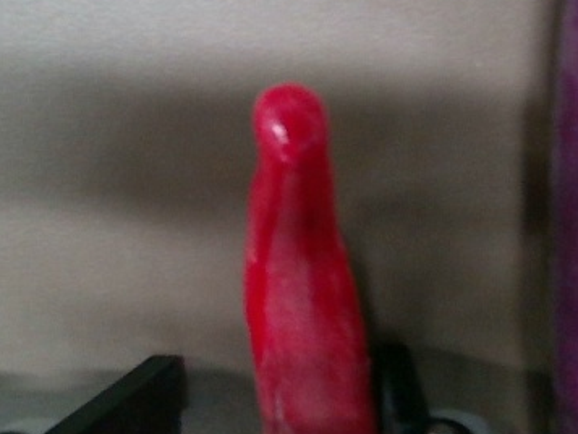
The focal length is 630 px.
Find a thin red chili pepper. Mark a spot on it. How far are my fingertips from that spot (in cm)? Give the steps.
Where the fingertips would meet: pixel (273, 375), depth ≈ 16.4 cm
Thin red chili pepper: pixel (301, 300), depth ≈ 12.6 cm
Forward = object depth − fingertip depth = 12.6 − 16.4 = -3.8 cm
Right of the fingertips ≈ 0.8 cm
Down from the fingertips ≈ -3.0 cm
Distance = √(forward² + right² + down²) = √((-3.8)² + 0.8² + (-3.0)²) = 4.9 cm
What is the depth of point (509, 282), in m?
0.150
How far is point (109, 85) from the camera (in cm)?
12.7
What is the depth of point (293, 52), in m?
0.131
